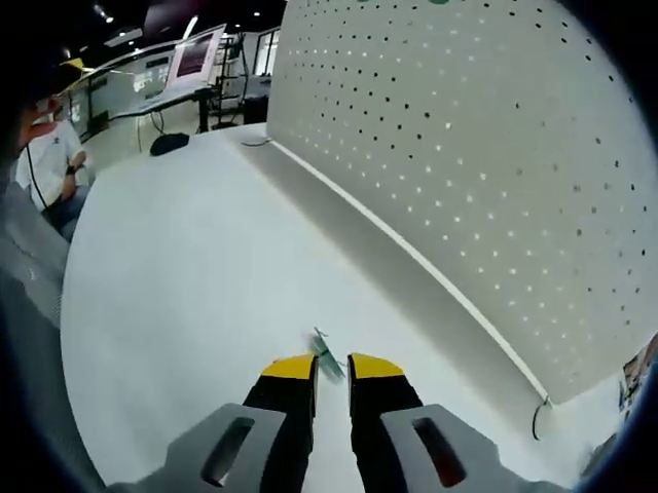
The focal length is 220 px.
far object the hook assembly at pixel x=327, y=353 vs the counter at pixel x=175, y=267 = counter
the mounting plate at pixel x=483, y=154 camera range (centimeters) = 14.1
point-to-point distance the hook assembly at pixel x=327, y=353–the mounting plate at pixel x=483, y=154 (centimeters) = 20.9
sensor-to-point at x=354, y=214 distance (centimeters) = 28.4
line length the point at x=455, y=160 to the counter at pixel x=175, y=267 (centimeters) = 28.8
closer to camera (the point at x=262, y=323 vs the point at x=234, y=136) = point at x=262, y=323
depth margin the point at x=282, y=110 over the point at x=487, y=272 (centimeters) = 15.9
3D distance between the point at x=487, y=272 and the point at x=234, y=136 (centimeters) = 54.9
